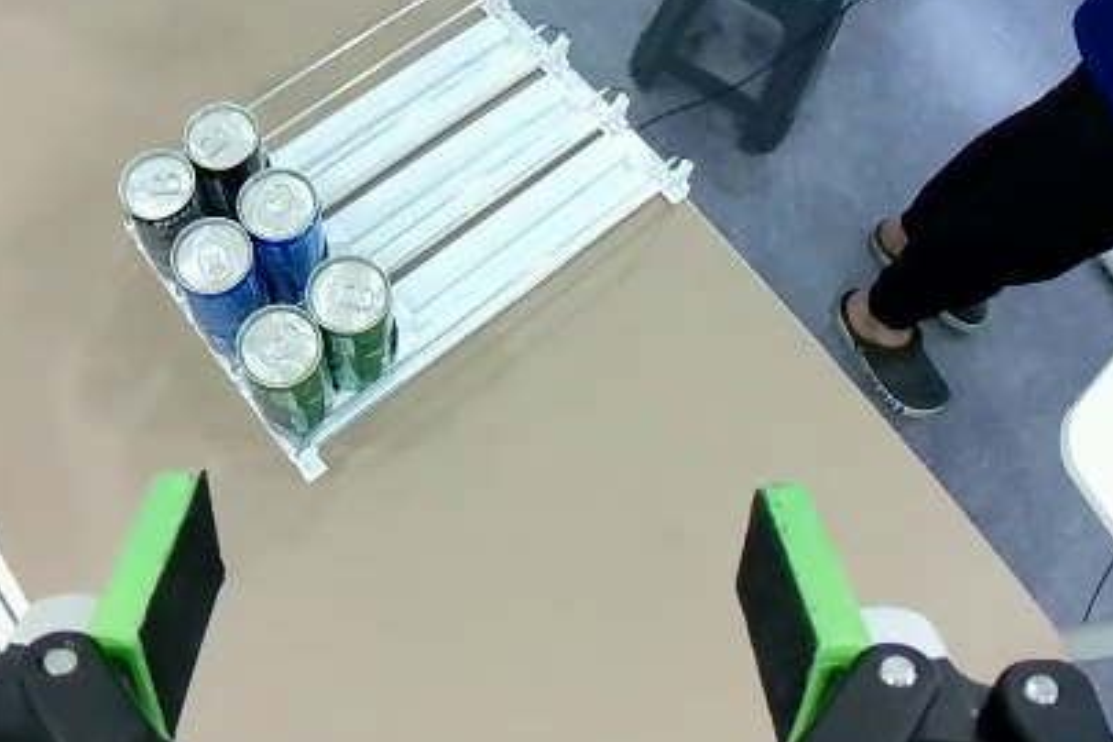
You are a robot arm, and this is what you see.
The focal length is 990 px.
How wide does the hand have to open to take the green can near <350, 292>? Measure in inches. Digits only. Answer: 1.7
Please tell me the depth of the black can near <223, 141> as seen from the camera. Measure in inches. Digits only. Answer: 25.6
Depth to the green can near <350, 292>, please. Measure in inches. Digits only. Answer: 23.4
